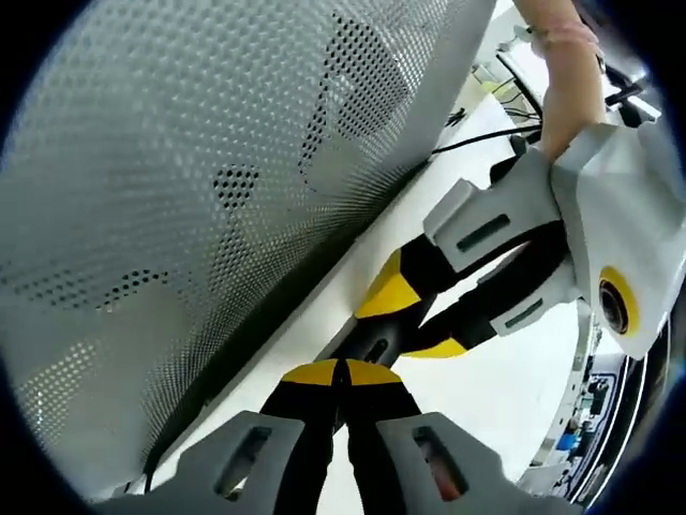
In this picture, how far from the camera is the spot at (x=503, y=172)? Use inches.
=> 3.0 in
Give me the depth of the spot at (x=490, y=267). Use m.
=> 0.220 m
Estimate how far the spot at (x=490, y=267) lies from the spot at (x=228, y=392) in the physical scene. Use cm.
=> 27.6 cm
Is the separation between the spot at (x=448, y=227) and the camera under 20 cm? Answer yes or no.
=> yes
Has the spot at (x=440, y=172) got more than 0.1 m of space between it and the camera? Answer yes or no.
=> yes
